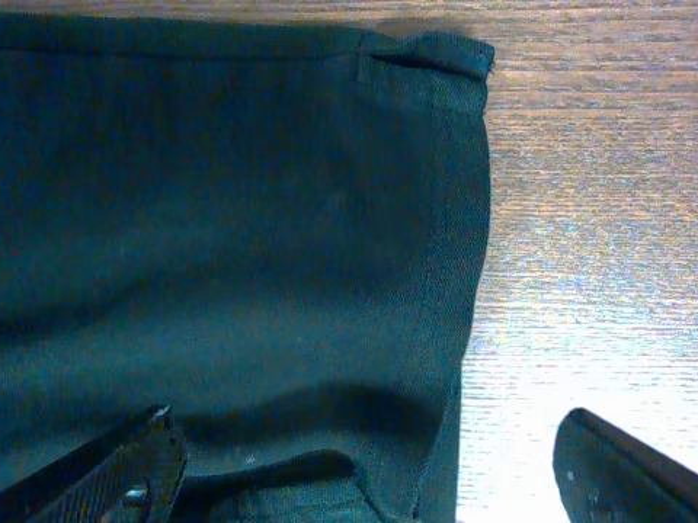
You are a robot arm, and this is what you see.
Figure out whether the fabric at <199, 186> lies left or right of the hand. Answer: left
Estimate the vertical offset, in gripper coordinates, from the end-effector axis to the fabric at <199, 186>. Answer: 26 mm up
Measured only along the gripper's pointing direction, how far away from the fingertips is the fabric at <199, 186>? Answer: 88 mm
